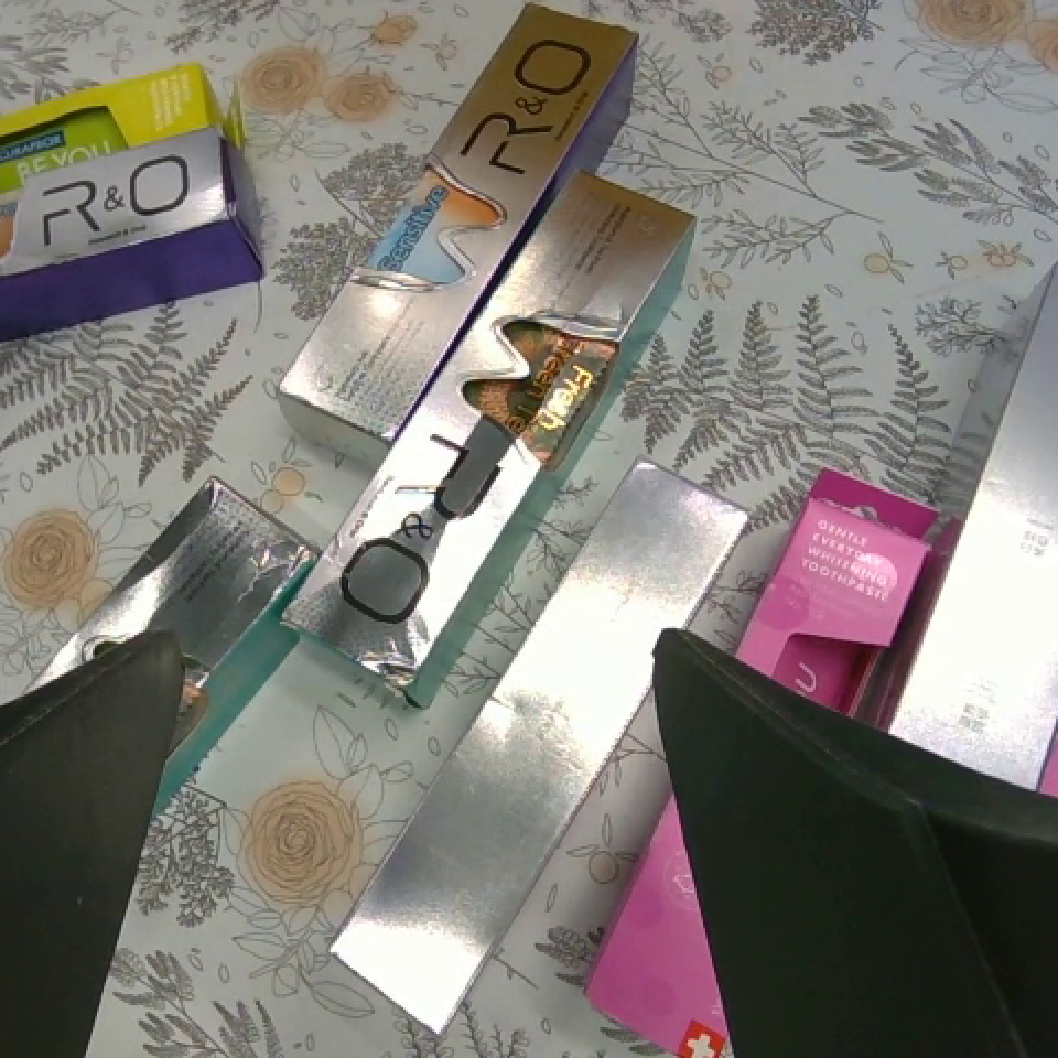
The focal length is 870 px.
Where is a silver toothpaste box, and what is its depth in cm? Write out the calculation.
Location: (452, 882)
Edges: (384, 992), (700, 490)
Apparent span = √((700 - 384)² + (992 - 490)²) = 593 px
Physical span ≈ 16.4 cm
Depth = focal length · physical span / apparent span = 870 · 16.4 / 593 = 24.1 cm
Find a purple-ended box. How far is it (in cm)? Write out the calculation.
Location: (144, 225)
Edges: (8, 195), (42, 332)
Apparent span = √((42 - 8)² + (332 - 195)²) = 141 px
Physical span ≈ 5.4 cm
Depth = focal length · physical span / apparent span = 870 · 5.4 / 141 = 33.3 cm
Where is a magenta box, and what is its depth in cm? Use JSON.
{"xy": [834, 600], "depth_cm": 24.9}
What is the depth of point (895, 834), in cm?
7.3
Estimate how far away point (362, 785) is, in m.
0.287
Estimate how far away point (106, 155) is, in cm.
34.0
